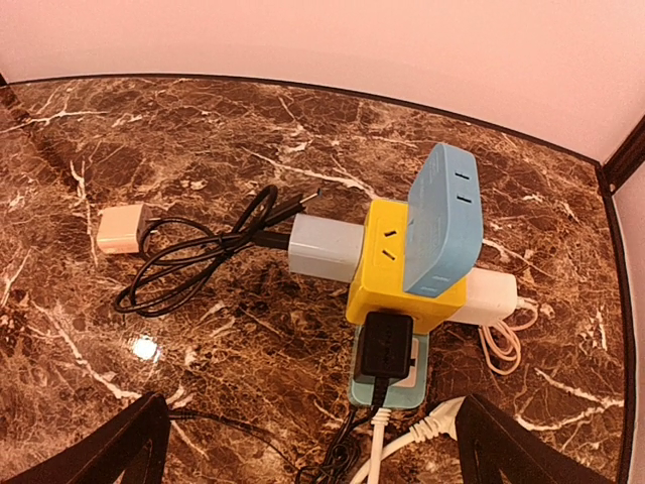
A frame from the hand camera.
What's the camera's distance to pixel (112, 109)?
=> 0.391 m
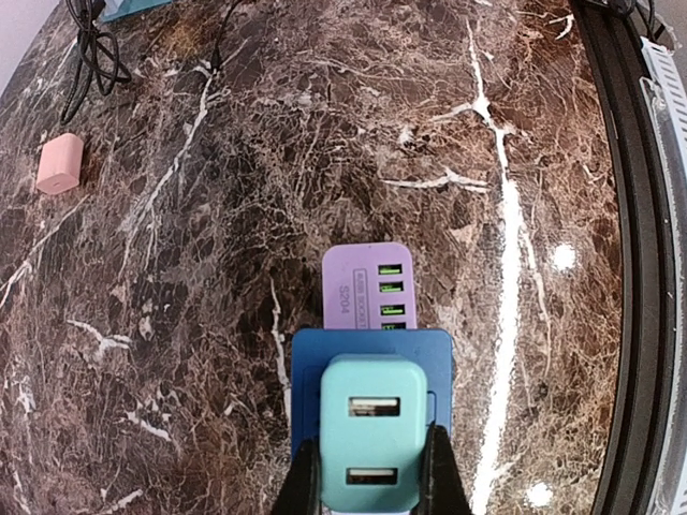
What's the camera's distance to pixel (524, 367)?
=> 0.198 m
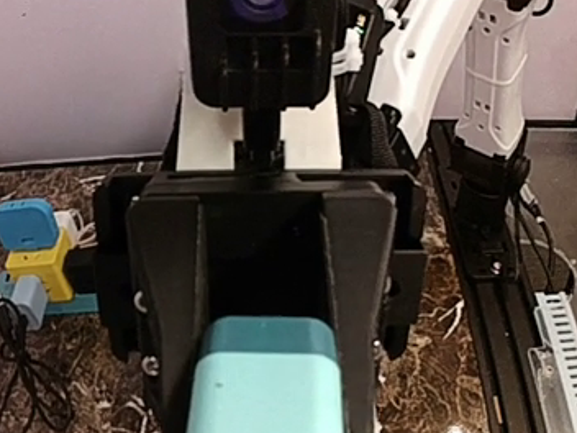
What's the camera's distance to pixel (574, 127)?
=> 0.831 m
